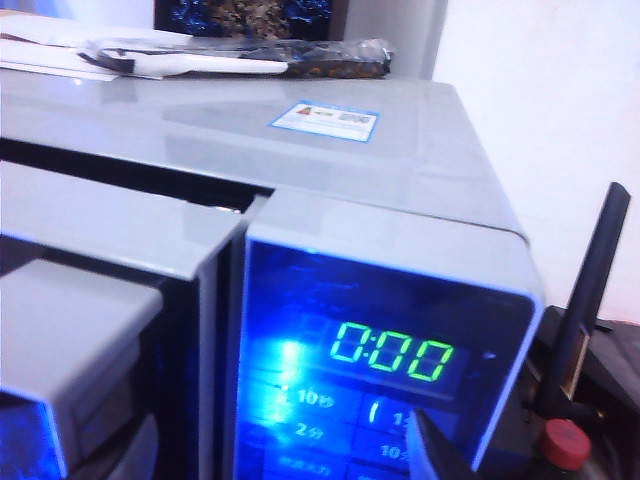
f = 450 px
- I'm wondering how far the point at column 55, row 20 is from the point at column 109, row 359. [cm]
- 41.5 cm
- which of the point at column 316, row 146 and the point at column 49, row 189 does the camera see from farther away
- The point at column 316, row 146
- the point at column 109, row 359 or the point at column 276, row 181 nearer to camera
- The point at column 109, row 359
